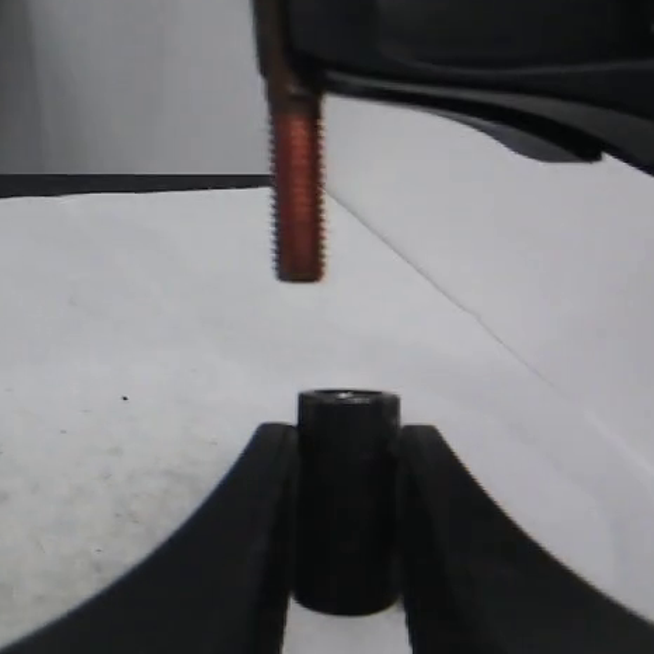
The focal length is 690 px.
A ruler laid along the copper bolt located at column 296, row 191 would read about 2.9 centimetres.
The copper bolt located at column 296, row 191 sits 11.1 centimetres from the camera.
